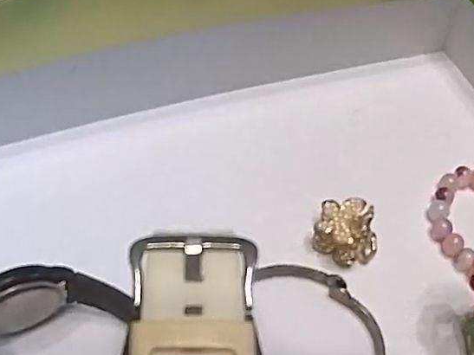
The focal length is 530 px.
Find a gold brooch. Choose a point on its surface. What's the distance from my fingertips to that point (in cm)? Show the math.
Where the fingertips would meet: at (187, 332), depth ≈ 13.1 cm
Gold brooch: at (345, 235), depth ≈ 17.6 cm
Ahead = object depth - fingertip depth = 17.6 - 13.1 = 4.5 cm
Right of the fingertips ≈ 5.4 cm
Down from the fingertips ≈ -2.0 cm
Distance = √(ahead² + right² + down²) = √(4.5² + 5.4² + (-2.0)²) = 7.3 cm
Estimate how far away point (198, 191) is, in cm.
20.3
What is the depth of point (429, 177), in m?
0.203
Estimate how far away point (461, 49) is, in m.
0.231
